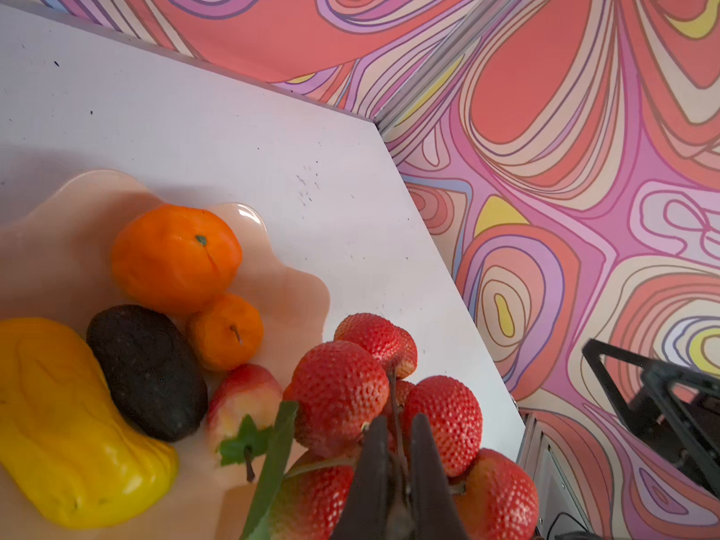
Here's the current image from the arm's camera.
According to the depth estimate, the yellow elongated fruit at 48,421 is 0.16 m from the camera.
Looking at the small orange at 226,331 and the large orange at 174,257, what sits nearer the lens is the large orange.
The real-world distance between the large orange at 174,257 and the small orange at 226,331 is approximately 0.07 m.
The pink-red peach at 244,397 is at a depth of 0.22 m.
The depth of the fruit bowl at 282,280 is 0.30 m.
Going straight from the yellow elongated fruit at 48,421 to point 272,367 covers 0.14 m.
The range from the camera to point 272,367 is 0.28 m.
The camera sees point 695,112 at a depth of 0.41 m.
